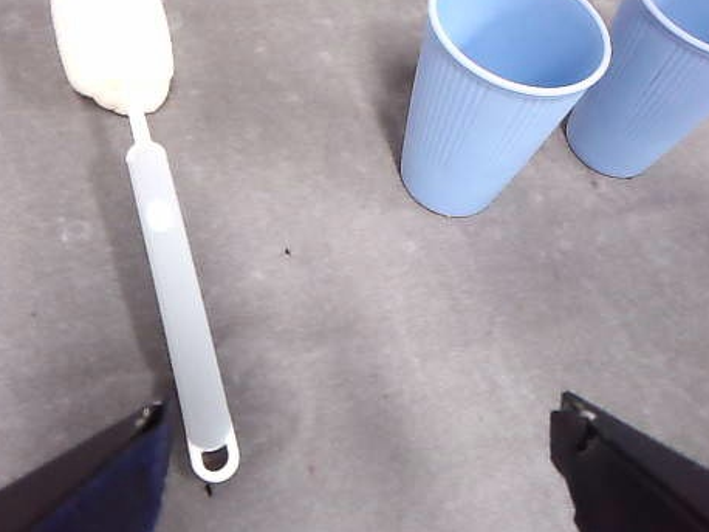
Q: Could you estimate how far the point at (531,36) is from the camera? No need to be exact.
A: 0.34 m
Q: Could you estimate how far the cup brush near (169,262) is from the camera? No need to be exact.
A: 0.31 m
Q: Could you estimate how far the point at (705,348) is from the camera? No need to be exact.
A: 0.36 m
